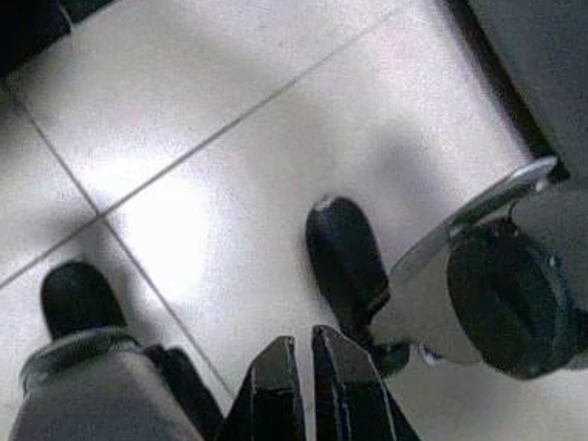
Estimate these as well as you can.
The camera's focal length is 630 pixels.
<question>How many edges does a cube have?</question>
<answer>Twelve edges</answer>
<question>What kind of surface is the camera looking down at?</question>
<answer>It is looking down at a pale tiled floor with dark lines between the tiles.</answer>
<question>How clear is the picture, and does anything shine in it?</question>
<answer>The picture is grainy and a bit soft, with a bright glare reflecting off the ground.</answer>
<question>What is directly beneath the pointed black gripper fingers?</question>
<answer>The tiled floor</answer>
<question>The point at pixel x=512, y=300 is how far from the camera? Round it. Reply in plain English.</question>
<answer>It's about 31cm away.</answer>
